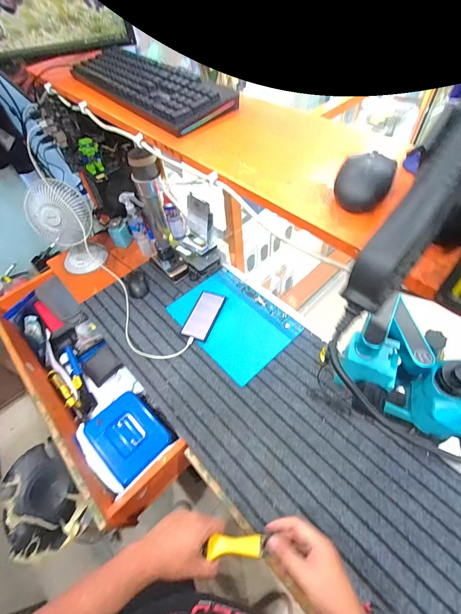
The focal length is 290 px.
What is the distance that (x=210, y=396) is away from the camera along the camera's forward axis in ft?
2.448

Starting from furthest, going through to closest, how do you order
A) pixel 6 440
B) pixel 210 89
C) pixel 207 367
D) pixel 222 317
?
pixel 6 440, pixel 222 317, pixel 207 367, pixel 210 89

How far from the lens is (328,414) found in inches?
27.45

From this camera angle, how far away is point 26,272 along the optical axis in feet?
5.241

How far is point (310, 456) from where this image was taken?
2.123ft

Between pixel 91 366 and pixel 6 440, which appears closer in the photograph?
pixel 91 366

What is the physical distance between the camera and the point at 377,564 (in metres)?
0.536

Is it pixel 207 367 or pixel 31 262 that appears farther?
pixel 31 262

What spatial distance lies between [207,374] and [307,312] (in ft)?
1.149

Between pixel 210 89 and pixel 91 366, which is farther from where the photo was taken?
pixel 91 366

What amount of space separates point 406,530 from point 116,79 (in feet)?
3.435

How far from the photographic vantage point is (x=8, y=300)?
1050mm

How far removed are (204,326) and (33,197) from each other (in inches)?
25.58

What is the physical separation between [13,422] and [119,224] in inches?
48.90

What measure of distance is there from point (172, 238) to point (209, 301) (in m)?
0.316

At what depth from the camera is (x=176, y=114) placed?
18.20 inches

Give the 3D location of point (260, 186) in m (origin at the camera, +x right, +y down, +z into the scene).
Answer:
(0.038, -0.155, 0.374)

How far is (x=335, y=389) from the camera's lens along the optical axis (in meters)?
0.726

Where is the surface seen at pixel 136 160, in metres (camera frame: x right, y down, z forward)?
(-0.284, -0.441, 0.876)

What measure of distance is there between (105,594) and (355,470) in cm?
50.0

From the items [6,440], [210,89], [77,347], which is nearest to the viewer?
[210,89]

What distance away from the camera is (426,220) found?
203 mm

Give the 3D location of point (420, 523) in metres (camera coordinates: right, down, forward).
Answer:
(0.370, 0.422, 0.566)
